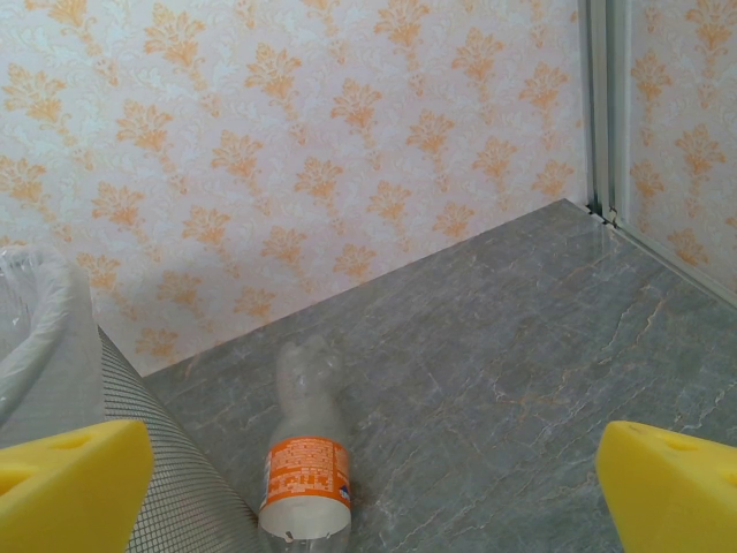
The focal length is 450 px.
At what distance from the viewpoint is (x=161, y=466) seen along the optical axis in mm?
267

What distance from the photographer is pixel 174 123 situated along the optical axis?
46.3 centimetres

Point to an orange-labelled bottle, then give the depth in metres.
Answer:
(305, 478), 0.336 metres

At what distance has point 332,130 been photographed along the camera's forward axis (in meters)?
0.502

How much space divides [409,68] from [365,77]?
49 millimetres

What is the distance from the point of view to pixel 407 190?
22.07 inches

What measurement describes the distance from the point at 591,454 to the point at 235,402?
369 mm

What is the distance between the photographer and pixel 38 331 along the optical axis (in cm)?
18.8

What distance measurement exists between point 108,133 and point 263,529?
0.401 meters

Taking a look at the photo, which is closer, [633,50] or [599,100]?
[633,50]

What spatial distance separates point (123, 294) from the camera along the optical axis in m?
0.551

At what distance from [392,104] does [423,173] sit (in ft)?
0.306

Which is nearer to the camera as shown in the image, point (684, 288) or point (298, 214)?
point (684, 288)

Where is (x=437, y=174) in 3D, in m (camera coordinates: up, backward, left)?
(0.122, -0.558, -0.079)

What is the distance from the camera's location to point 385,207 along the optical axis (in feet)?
1.855

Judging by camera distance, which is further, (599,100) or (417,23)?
(599,100)

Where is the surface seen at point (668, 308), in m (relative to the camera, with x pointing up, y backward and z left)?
(-0.034, -0.427, -0.283)

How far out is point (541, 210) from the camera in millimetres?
611
